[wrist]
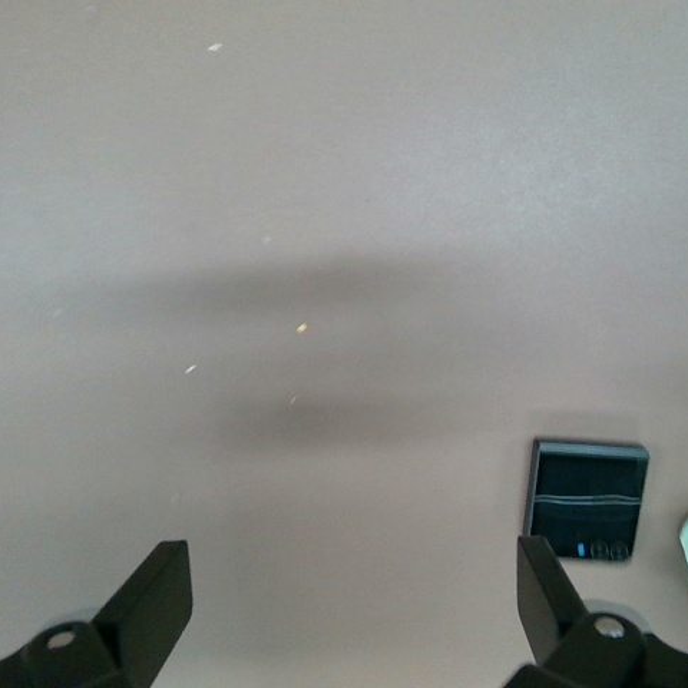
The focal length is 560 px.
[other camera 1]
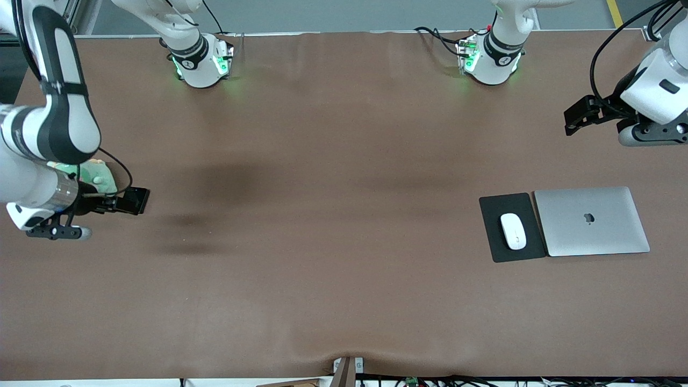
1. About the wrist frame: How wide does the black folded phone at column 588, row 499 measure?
The true width of the black folded phone at column 588, row 499 is 0.075 meters.
